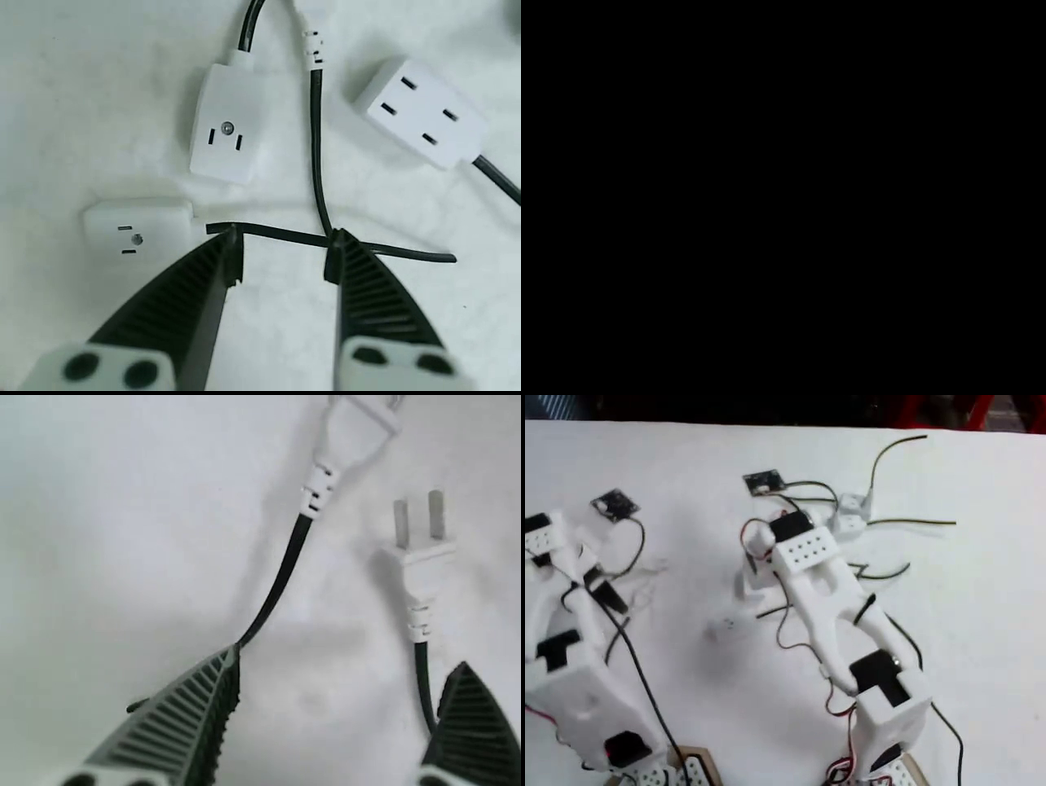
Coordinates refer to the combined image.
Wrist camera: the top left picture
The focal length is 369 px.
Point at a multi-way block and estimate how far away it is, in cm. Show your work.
Position in the image: (419, 109)
Edges: (375, 76), (478, 156)
Size in pixels = sqrt((478 - 375)^2 + (156 - 76)^2) = 130 px
Physical size ≈ 5.7 cm
Depth = focal length * physical size / size in pixels = 369 * 5.7 / 130 = 16.2 cm
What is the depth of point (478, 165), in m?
0.169
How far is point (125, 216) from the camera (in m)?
0.172
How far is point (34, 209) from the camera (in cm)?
19.8
